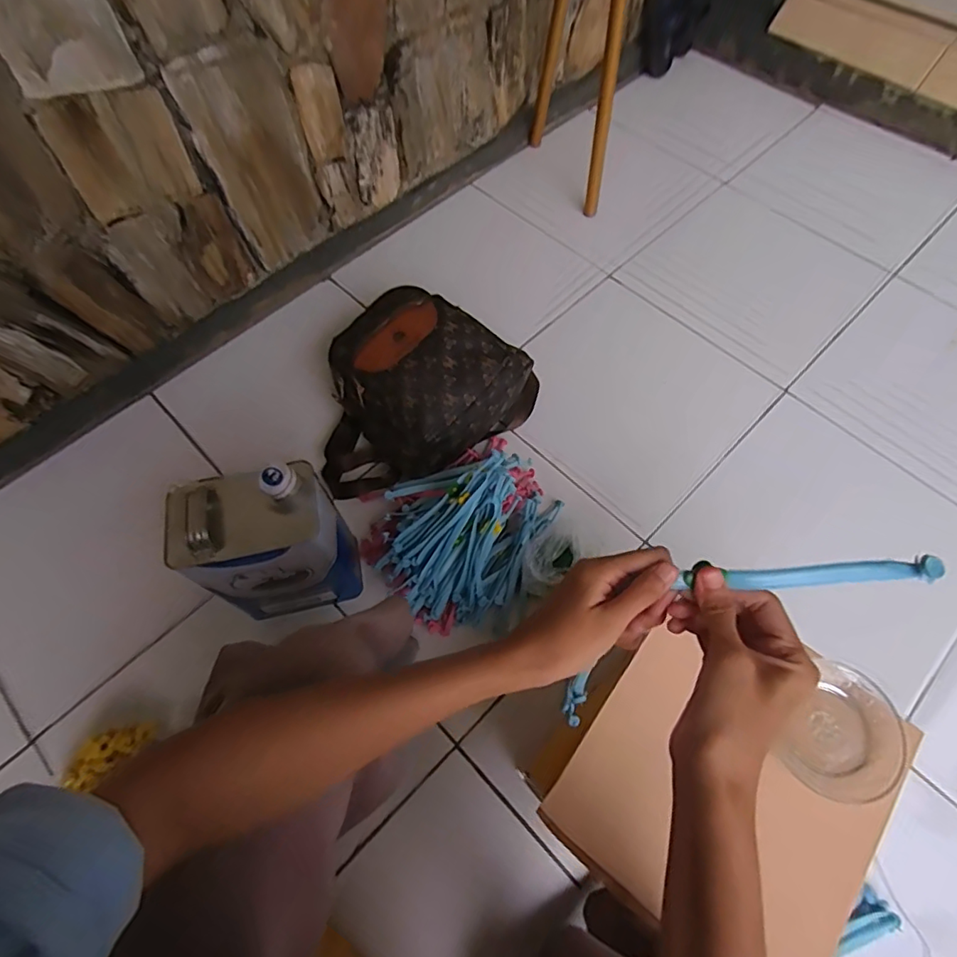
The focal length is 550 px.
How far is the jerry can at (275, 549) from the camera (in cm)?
70.3
